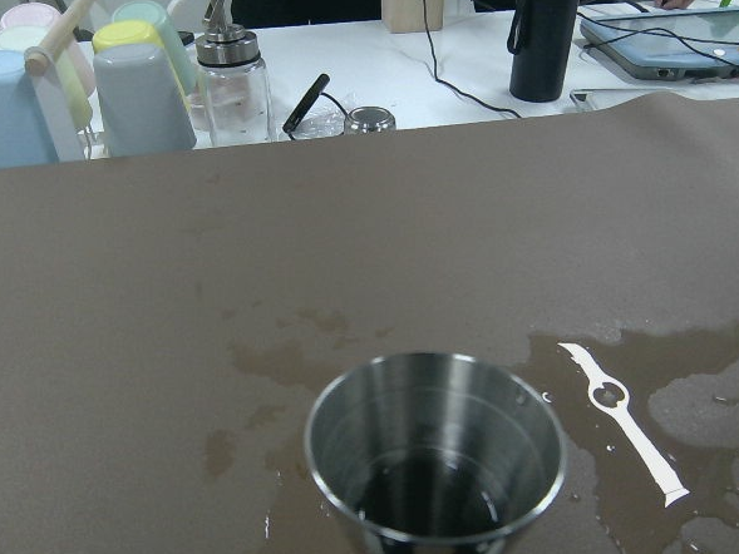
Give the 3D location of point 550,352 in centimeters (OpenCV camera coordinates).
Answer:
(8.9, 3.8, 28.7)

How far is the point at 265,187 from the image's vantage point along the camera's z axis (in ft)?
1.366

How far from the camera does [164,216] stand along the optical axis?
389 mm

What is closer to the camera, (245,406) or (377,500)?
(377,500)

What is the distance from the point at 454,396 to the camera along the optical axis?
0.189 meters

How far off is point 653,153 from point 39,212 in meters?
0.445

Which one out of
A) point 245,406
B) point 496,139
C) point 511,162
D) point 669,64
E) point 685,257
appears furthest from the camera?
point 669,64

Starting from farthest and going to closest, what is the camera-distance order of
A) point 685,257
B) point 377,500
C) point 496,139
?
1. point 496,139
2. point 685,257
3. point 377,500

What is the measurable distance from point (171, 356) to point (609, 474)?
20.7cm

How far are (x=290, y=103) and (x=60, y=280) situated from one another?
1.725 feet

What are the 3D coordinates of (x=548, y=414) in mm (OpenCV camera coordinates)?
(52, 40, 168)

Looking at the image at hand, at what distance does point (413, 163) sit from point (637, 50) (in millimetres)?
596

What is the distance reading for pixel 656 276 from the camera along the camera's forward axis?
0.331 meters

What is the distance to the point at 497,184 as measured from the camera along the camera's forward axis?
413 millimetres

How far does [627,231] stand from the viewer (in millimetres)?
367

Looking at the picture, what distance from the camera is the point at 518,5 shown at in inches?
29.19

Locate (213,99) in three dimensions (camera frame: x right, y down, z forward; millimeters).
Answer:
(-132, -151, 500)

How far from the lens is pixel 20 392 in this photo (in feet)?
0.898

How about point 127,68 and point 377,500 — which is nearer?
point 377,500

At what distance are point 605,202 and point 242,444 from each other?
0.285 meters

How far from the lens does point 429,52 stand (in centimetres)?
95.2

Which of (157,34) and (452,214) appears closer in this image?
(452,214)

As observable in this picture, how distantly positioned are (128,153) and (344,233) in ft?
0.770
